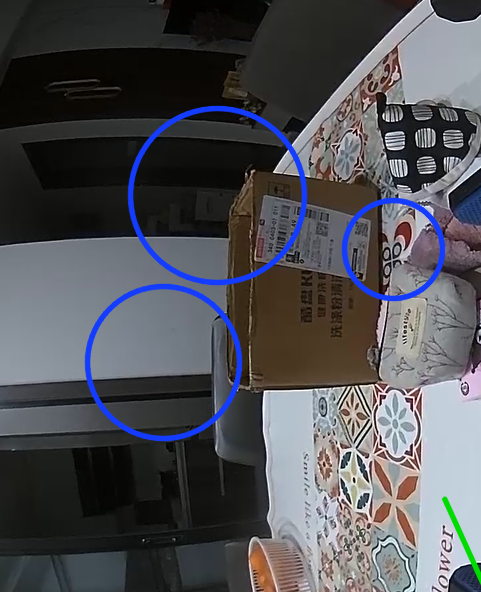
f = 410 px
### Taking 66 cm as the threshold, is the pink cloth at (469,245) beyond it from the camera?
no

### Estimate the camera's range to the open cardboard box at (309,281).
approx. 42.0 cm

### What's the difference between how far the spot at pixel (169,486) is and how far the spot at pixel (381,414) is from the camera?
approx. 303.7 cm

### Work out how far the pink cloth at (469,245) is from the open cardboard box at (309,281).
approx. 17.0 cm

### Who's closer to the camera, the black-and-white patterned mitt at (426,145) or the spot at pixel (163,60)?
the black-and-white patterned mitt at (426,145)

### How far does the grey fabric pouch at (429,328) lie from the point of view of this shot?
approx. 27.1 cm

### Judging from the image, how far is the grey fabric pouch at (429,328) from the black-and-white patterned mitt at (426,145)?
approx. 15.3 cm

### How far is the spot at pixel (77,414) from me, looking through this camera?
approx. 167.8 cm

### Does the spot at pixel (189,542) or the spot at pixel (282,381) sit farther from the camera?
the spot at pixel (189,542)

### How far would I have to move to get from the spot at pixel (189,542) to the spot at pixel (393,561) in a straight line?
approx. 156.6 cm

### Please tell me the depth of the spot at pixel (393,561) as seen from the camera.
approx. 37.3 cm

